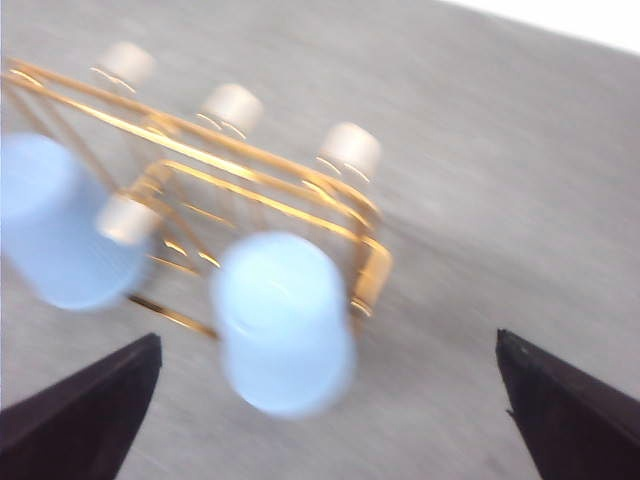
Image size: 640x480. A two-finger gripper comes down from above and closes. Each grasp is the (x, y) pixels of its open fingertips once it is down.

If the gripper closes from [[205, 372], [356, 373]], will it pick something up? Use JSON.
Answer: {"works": false, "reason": "slips"}

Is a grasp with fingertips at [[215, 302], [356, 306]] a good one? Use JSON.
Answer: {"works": true}

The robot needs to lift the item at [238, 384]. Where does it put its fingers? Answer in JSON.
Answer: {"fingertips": [[203, 351], [362, 295]]}

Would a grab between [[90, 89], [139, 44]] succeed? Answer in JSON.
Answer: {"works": false, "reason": "slips"}

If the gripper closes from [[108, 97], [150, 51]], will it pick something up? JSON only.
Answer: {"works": true}

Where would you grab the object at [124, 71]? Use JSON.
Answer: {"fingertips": [[106, 96], [154, 52]]}

